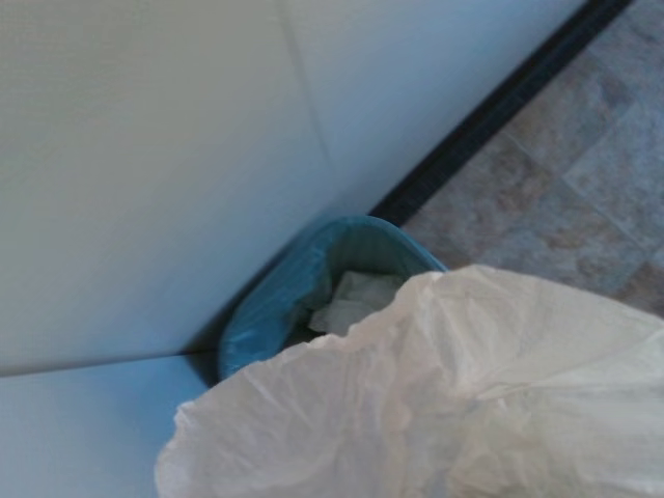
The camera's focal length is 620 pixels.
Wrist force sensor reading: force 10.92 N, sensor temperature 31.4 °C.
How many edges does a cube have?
Twelve edges.

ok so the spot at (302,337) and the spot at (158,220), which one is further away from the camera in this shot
the spot at (302,337)

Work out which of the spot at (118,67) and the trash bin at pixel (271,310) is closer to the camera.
the spot at (118,67)

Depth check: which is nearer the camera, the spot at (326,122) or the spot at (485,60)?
the spot at (326,122)

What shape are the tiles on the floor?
The floor tiles appear to be four-sided with straight edges.

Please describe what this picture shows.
The picture shows a thin, crumpled, pale sheet-like material in the foreground, with an open blue bin beside a white surface and a tiled floor behind it.

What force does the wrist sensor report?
The wrist sensor reports a force of 10.92 N.

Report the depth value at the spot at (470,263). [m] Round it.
about 1.07 metres

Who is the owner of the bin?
The photo cannot show that.

